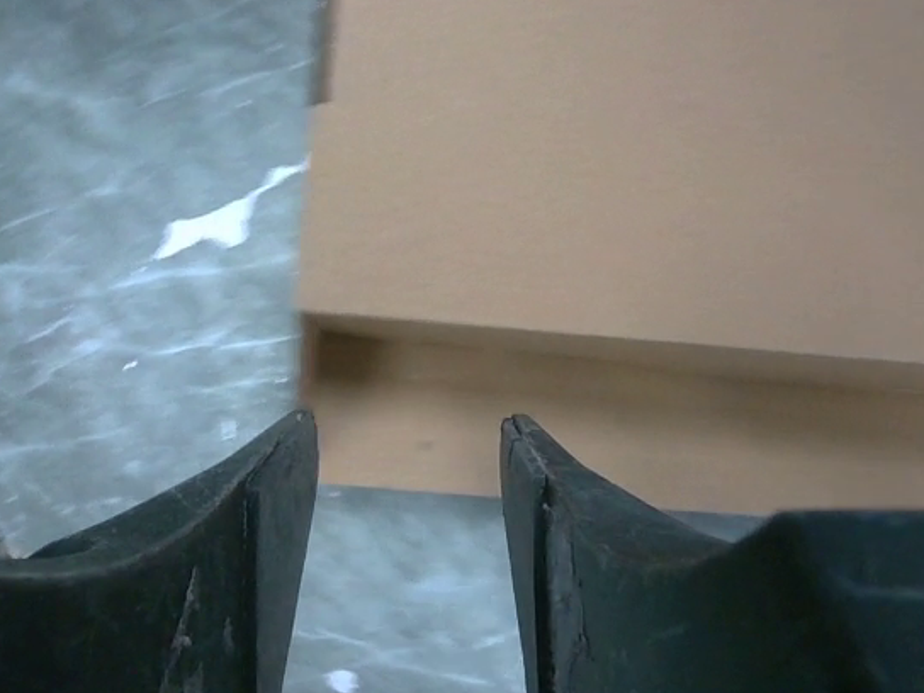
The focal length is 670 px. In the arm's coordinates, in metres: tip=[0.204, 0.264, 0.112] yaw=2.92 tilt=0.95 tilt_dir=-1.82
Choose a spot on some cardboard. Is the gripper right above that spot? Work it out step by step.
Cardboard: at (620, 160)
Spot straight below the gripper: (416, 406)
Offset right in the picture ~ 0.059 m
Offset up in the picture ~ 0.074 m
Picture right, in the arm's axes = (cos(yaw), sin(yaw)) = (cos(2.92), sin(2.92)) = (-0.976, 0.220)
Picture up, in the arm's axes = (-sin(yaw), cos(yaw)) = (-0.220, -0.976)
Move = offset right * picture right + offset up * picture up = 0.059 * (-0.976, 0.220) + 0.074 * (-0.220, -0.976) = (-0.074, -0.059) m
New position = tip + move = (0.204, 0.264) + (-0.074, -0.059) = (0.130, 0.205) m
Distance to move = sqrt((-0.074)**2 + (-0.059)**2) = 0.095 m
Lined up (within 0.02 m)? 0.095 >= 0.02, so no
